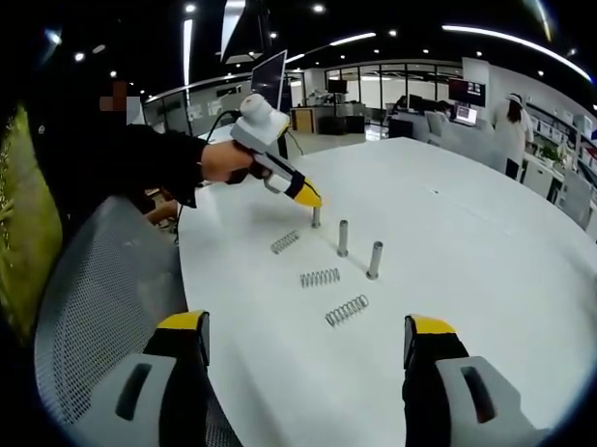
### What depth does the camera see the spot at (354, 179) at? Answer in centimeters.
Approximately 54.1cm

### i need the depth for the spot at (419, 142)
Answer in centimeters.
Approximately 93.6cm

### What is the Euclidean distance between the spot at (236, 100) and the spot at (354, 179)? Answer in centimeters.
Approximately 568.6cm

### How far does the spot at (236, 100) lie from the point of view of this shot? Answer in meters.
Approximately 4.771m

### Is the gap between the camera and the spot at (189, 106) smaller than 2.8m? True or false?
False

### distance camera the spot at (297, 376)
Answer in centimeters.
Approximately 16.5cm

